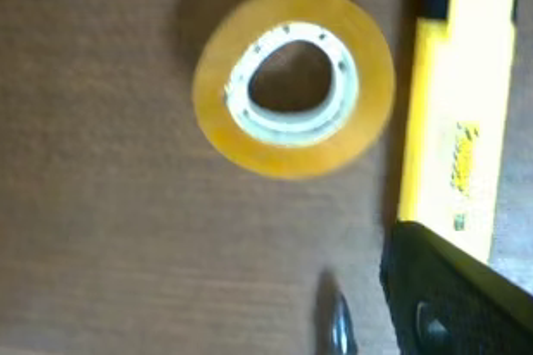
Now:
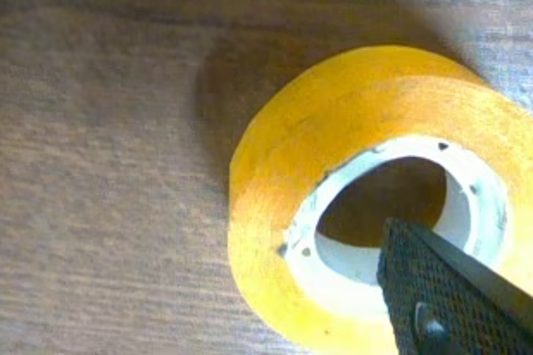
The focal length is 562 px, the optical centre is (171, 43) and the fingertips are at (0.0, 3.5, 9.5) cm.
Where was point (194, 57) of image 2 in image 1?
[175, 13]
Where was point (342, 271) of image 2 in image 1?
[267, 133]
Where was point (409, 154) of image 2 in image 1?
[301, 38]
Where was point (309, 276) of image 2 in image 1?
[243, 130]
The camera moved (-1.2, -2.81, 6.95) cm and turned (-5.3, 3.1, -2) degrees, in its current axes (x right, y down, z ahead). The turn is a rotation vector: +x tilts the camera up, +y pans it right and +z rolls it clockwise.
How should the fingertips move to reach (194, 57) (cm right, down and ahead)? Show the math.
In image 1: (175, 13)
Lens distortion: small
Without the rotation = (175, 13) rotated by (5.3, -3.1, 2) degrees = (146, -40)
Disparity in y = -40 - 57 = -97 px
Pixels from centre = -40 - 43 = -83 px
Depth = (focal length * move down - pixels from centre * move ahead) / disparity = (562 * (-2.81) - (-83) * 6.95) / (-97) = (-1579.22 - (-576.85)) / (-97) = -1002.37 / (-97) = 10.3 cm
Right of the camera = (x - centre x) * depth / focal length = (194 - 171) * 10.3 / 562 = 0.4 cm
Down from the camera = (y - centre y) * depth / focal length = (57 - 43) * 10.3 / 562 = 0.3 cm
From the fingertips = (right, down, depth) - fingertips = (0.4, 0.3, 10.3) - (0.0, 3.5, 9.5) = (0.4, -3.2, 0.8) cm
Between the fingers? no
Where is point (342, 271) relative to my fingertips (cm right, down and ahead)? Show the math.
In image 1: (267, 133)
Lens distortion: small
Without the rotation = (267, 133) rotated by (5.3, -3.1, 2) degrees = (233, 83)
Disparity in y = 83 - 271 = -188 px
Pixels from centre = 83 - 43 = 40 px
Depth = (focal length * move down - pixels from centre * move ahead) / disparity = (562 * (-2.81) - 40 * 6.95) / (-188) = (-1579.22 - 278) / (-188) = -1857.22 / (-188) = 9.9 cm
Right of the camera = (x - centre x) * depth / focal length = (342 - 171) * 9.9 / 562 = 3.0 cm
Down from the camera = (y - centre y) * depth / focal length = (271 - 43) * 9.9 / 562 = 4.0 cm
From the fingertips = (right, down, depth) - fingertips = (3.0, 4.0, 9.9) - (0.0, 3.5, 9.5) = (3.0, 0.5, 0.4) cm
Between the fingers? maybe
